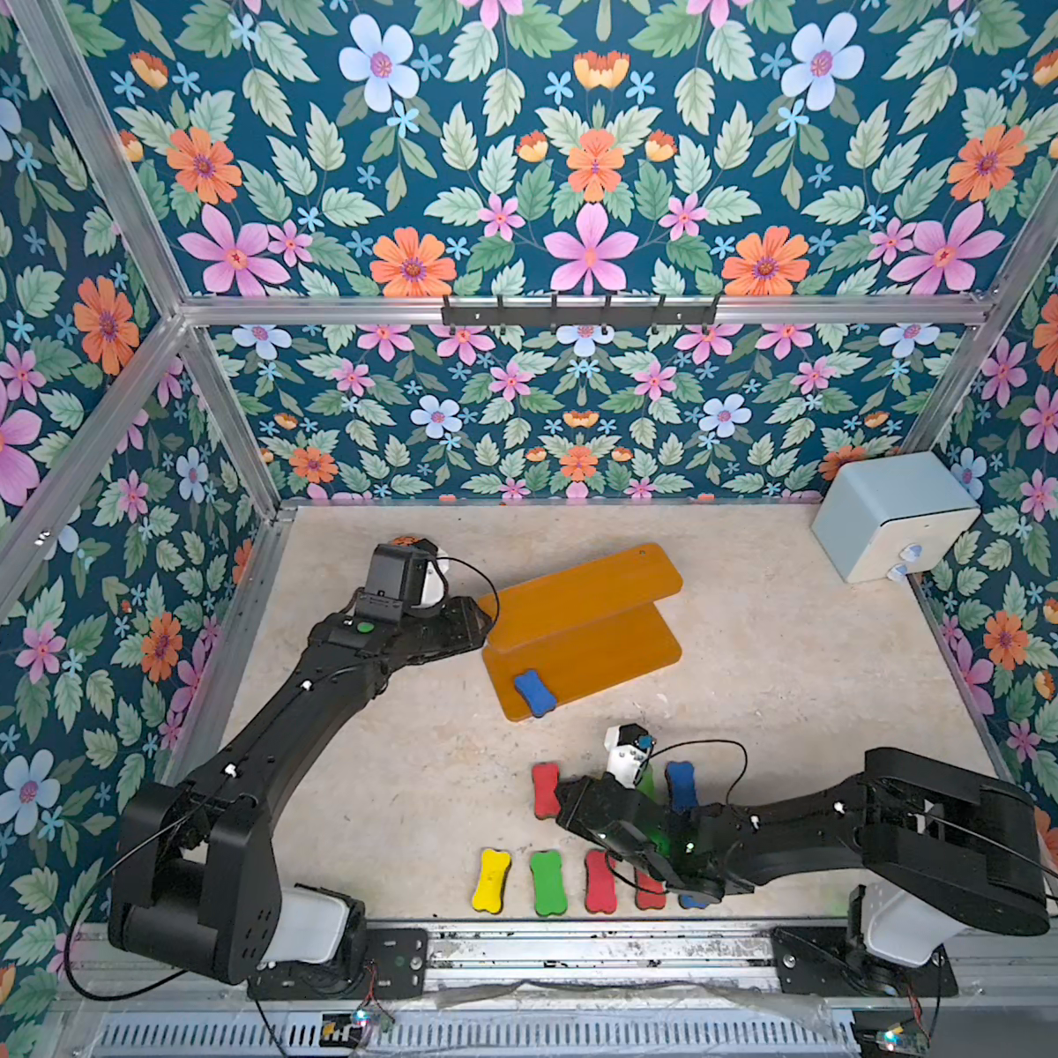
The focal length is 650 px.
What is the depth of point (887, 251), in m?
0.903
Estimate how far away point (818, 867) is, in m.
0.535
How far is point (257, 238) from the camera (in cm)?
89.0
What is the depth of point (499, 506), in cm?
124.4
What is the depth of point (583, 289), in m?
0.949
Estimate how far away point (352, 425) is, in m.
1.133
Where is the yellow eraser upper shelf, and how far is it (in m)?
(494, 866), 0.812 m
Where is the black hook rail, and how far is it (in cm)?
(501, 315), 93.6 cm
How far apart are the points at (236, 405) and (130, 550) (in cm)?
33.1
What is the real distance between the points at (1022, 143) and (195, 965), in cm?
119.2
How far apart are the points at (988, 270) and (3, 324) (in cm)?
124.5
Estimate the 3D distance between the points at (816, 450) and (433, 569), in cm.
81.0
